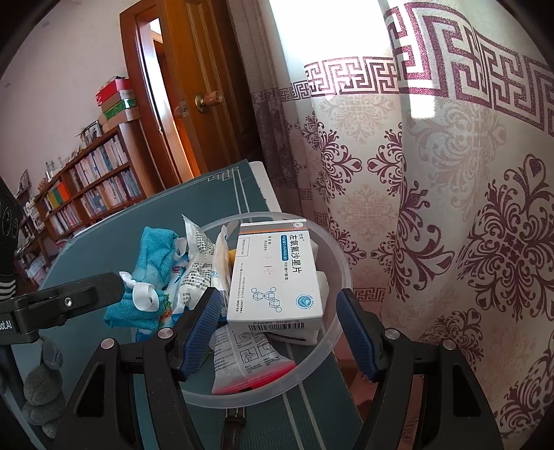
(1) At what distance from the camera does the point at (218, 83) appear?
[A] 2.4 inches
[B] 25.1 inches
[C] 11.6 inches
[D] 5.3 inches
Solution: [B] 25.1 inches
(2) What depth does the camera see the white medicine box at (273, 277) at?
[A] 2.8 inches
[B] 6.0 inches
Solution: [B] 6.0 inches
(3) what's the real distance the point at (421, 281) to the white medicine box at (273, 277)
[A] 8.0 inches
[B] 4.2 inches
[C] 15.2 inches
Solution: [B] 4.2 inches
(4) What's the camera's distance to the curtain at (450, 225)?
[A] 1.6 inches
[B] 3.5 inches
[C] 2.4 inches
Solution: [B] 3.5 inches
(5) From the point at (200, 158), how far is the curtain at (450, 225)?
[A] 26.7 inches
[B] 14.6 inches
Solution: [A] 26.7 inches
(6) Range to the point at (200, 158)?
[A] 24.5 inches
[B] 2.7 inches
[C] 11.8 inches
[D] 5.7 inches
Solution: [A] 24.5 inches
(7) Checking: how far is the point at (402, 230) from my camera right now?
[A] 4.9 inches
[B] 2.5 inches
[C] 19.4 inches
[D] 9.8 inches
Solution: [A] 4.9 inches
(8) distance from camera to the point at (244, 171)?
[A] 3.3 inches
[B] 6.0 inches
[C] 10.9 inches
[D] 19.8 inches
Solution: [D] 19.8 inches
